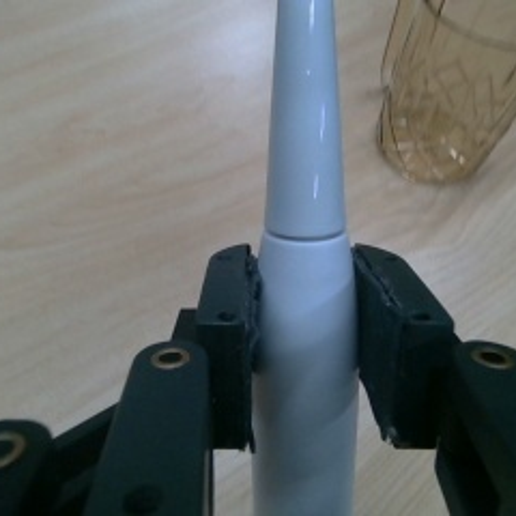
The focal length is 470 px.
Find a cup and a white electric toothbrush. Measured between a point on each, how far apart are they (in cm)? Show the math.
Cup: at (474, 54), depth ≈ 21.1 cm
White electric toothbrush: at (306, 375), depth ≈ 8.9 cm
Difference across the image ≈ 14.6 cm
Depth difference = 21.1 − 8.9 = 12.2 cm
Distance = √(difference across the image² + depth difference²) = √(14.6² + 12.2²) = 19.0 cm
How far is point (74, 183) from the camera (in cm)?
27.8
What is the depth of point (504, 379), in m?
0.065
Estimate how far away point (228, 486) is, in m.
0.202
